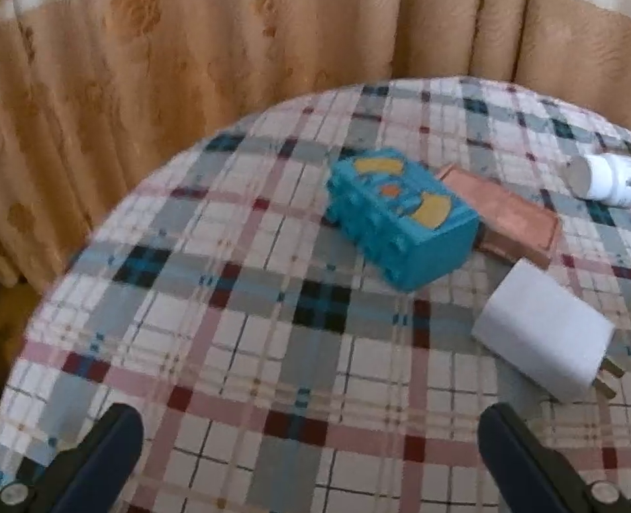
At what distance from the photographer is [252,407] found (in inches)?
5.14

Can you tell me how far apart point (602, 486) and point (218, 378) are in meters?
0.12

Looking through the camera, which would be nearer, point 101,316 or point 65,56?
point 101,316

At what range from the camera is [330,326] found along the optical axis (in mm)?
157

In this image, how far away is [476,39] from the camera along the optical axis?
1.181 ft

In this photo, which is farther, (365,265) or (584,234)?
(584,234)

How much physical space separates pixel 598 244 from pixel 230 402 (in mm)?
214

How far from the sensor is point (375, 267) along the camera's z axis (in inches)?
7.09

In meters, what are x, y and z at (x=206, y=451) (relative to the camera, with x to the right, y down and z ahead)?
(-0.035, 0.063, 0.117)

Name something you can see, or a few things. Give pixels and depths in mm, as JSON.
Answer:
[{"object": "plaid round table", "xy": [321, 502], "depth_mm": 108}, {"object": "white charger plug", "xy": [546, 339], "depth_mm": 128}, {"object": "teal box", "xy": [400, 220], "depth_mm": 158}, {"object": "white pill bottle", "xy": [612, 181], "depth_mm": 204}, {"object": "copper-brown box", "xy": [503, 220], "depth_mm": 181}]

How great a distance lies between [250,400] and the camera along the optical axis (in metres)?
0.13

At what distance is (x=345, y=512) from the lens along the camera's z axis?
0.11 m

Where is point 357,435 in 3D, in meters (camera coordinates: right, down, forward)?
(0.014, 0.060, 0.126)

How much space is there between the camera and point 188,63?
497 millimetres

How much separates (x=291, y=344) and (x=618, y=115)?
17.25 inches

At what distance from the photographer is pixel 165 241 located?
182 millimetres

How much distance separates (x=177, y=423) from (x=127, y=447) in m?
0.04
